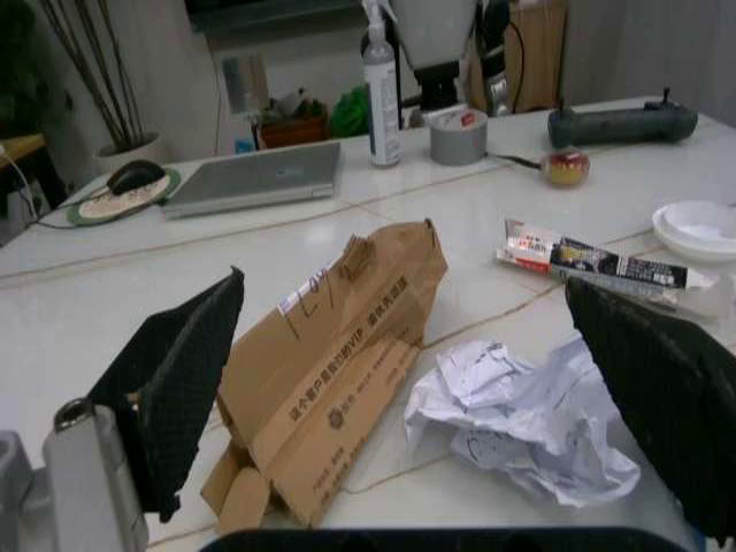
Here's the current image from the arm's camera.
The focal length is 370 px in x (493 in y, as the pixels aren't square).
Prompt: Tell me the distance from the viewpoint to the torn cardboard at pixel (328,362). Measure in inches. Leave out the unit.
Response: 12.3

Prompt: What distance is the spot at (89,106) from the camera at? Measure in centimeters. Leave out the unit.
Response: 248.9

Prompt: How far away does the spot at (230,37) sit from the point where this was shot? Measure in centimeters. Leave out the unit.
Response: 227.8

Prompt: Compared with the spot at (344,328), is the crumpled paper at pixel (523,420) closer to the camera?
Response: yes

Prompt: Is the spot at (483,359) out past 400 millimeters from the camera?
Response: no

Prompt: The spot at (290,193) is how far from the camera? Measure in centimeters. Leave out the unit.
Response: 63.1

